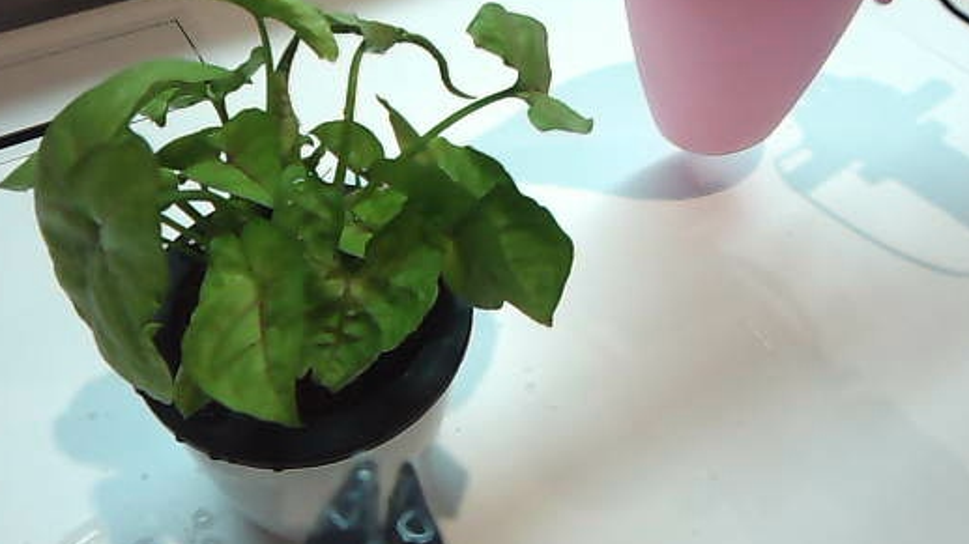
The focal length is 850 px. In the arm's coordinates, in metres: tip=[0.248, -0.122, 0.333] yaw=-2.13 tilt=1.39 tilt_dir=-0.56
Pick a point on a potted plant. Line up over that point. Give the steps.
Potted plant: pixel (322, 245)
Going straight down, the gripper lands: below the image
Error right in the image ≈ -0.036 m
Error up in the image ≈ 0.130 m
Image right, in the arm's axes = (cos(yaw), sin(yaw)) = (cos(-2.13), sin(-2.13)) = (-0.531, -0.848)
Image up, in the arm's axes = (-sin(yaw), cos(yaw)) = (0.848, -0.531)
Move = error right * image right + error up * image up = -0.036 * (-0.531, -0.848) + 0.130 * (0.848, -0.531) = (0.129, -0.039) m
Target = tip + move = (0.248, -0.122) + (0.129, -0.039) = (0.377, -0.161) m
Distance to move = sqrt(0.129^2 + (-0.039)^2) = 0.135 m
Lined up before the move (within 0.02 m)? 0.135 >= 0.02, so no
